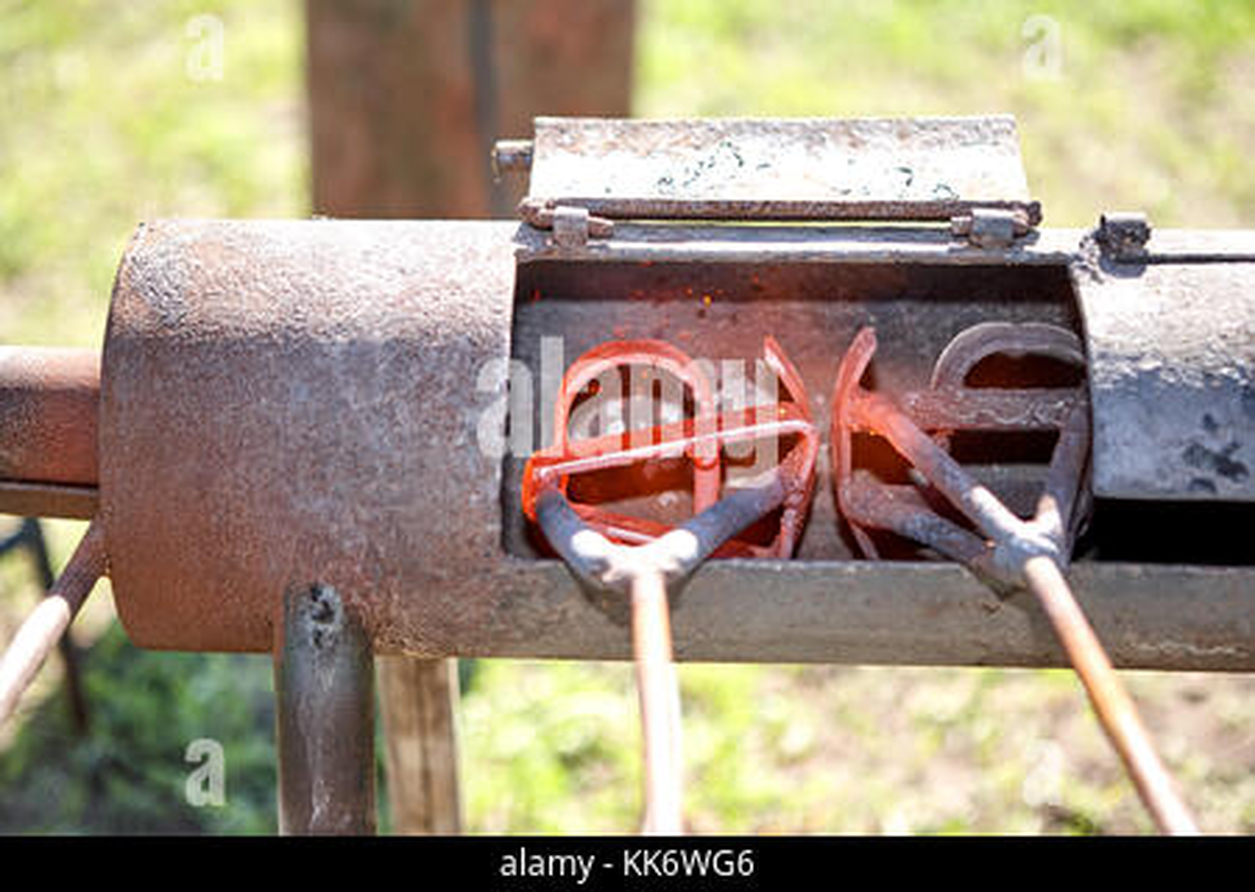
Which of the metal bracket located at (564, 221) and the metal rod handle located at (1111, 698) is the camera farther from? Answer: metal bracket
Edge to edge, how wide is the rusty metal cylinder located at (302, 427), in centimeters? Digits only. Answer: 20.8
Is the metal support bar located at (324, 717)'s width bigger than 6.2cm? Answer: No
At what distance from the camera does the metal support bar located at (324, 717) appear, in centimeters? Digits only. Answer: 103.6
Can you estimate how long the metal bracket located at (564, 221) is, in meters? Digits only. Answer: 0.047
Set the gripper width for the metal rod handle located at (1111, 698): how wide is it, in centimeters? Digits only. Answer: 1.5
